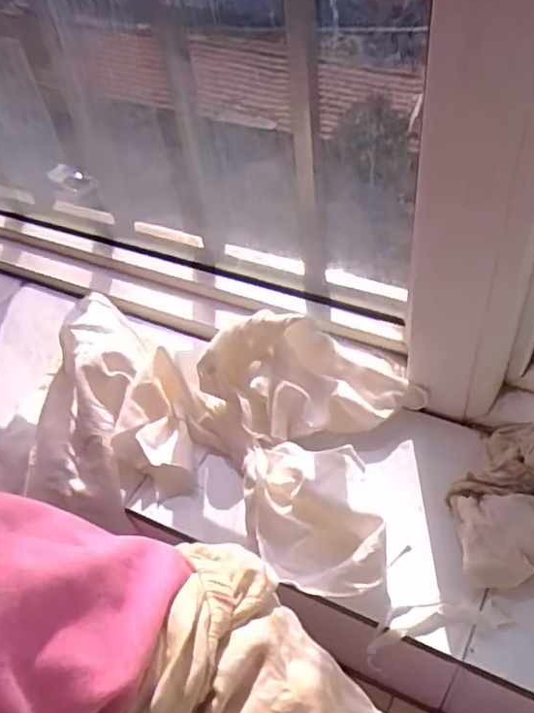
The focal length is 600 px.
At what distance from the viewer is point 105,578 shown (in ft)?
0.656

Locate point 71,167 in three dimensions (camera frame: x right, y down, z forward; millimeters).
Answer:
(-249, -237, 847)

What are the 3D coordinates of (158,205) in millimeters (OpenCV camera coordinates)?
(-137, -190, 834)

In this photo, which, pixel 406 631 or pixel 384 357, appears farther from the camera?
pixel 384 357

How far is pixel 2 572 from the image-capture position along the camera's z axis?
0.548 feet

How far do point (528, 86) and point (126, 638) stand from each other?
0.347 meters

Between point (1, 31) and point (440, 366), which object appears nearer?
point (440, 366)

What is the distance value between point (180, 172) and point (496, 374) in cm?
46.7

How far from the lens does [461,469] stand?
0.486 m

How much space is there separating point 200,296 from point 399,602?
0.401 m

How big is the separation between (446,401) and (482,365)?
1.99 inches

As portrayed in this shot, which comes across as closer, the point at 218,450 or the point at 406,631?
the point at 406,631

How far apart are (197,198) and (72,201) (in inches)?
8.37

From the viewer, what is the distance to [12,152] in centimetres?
88.0

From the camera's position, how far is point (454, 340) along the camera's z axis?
50.4 centimetres

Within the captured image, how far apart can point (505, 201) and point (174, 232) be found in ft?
1.729

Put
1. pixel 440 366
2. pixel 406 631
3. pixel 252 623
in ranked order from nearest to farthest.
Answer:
pixel 252 623 < pixel 406 631 < pixel 440 366

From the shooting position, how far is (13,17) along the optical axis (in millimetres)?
678

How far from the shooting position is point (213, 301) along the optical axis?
0.681m

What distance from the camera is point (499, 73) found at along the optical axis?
1.178 ft

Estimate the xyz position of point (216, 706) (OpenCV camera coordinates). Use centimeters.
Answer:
(-1.8, 12.7, 20.4)

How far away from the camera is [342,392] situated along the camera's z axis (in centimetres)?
53.9

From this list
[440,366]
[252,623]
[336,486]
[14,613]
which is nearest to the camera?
[14,613]
